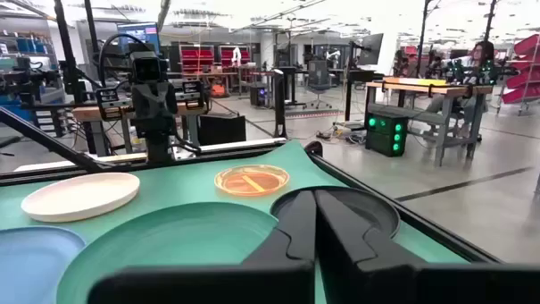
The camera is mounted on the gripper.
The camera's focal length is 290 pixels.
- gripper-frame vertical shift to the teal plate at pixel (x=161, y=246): 19.7 cm down.
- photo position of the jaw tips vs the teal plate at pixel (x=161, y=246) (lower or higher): Higher.
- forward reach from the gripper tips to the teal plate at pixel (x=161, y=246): 23.5 cm.
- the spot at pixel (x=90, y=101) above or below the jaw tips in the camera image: Above.
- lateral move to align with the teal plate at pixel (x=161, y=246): 18.3 cm to the left.
